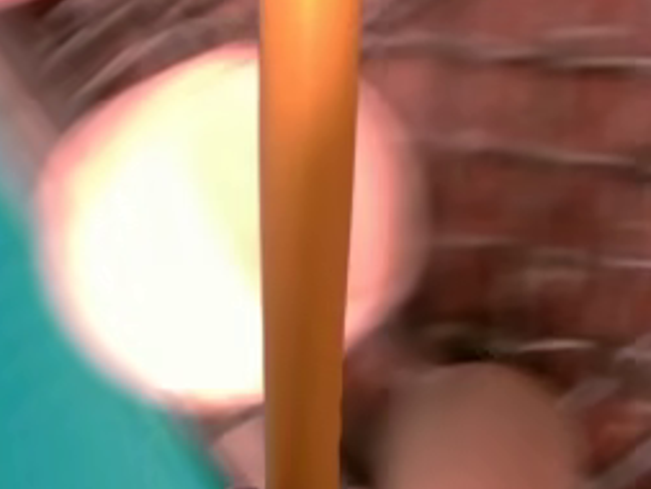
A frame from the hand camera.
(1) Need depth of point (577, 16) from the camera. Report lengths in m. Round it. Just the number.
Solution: 0.33
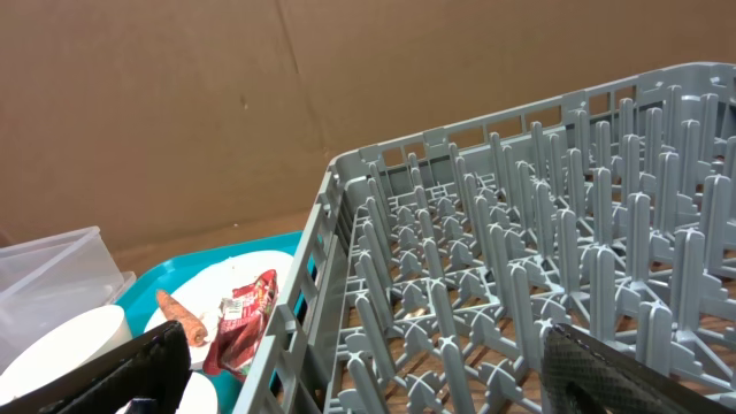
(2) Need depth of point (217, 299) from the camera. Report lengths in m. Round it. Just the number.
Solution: 0.46
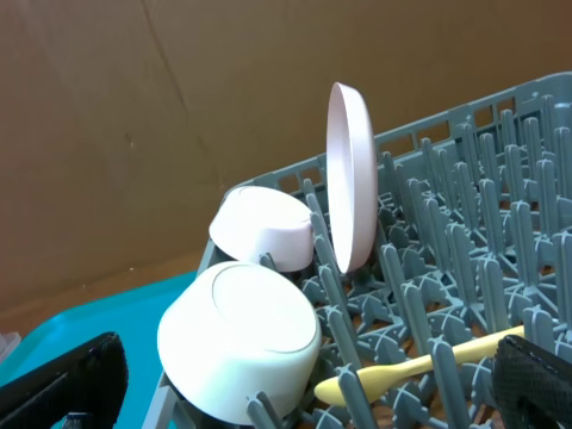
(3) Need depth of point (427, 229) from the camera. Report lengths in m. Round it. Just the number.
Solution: 0.40
